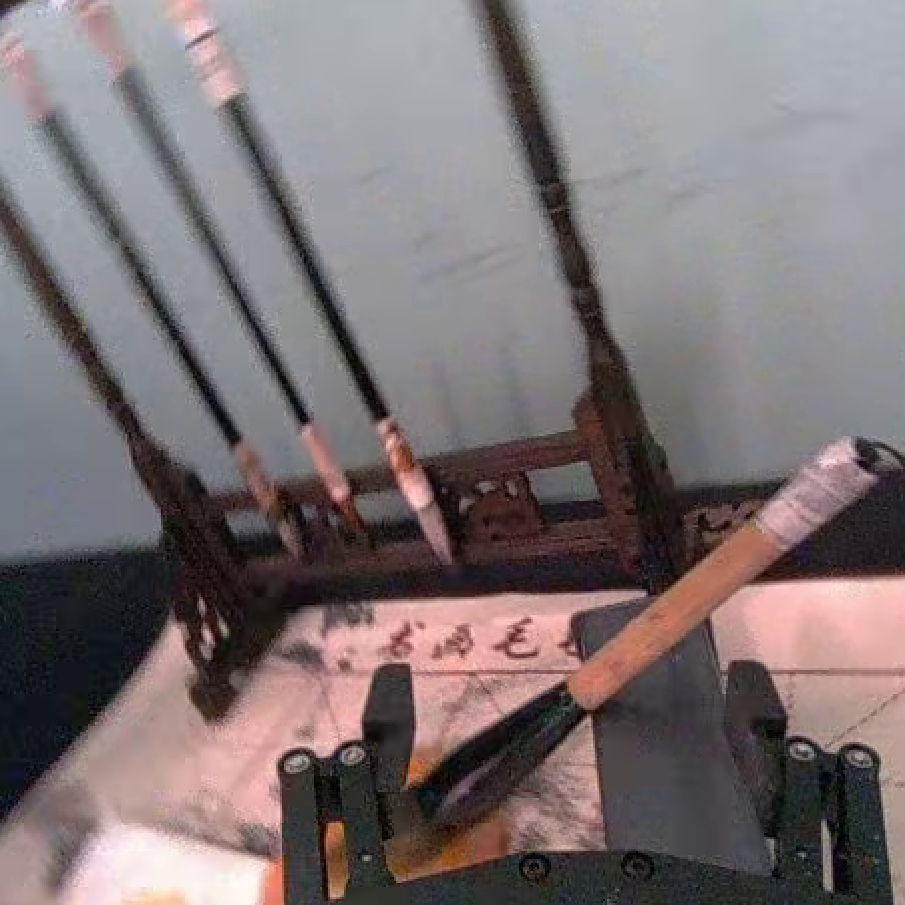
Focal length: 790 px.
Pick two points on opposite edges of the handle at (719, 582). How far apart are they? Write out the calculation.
Physical size ≈ 11.6 cm
Edge pixels: (580, 705), (868, 451)
Size in the image = √((868 − 580)² + (705 − 451)²) = 384 px
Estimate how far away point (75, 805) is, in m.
0.407
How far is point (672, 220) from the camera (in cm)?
38.6
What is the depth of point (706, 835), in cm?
21.2
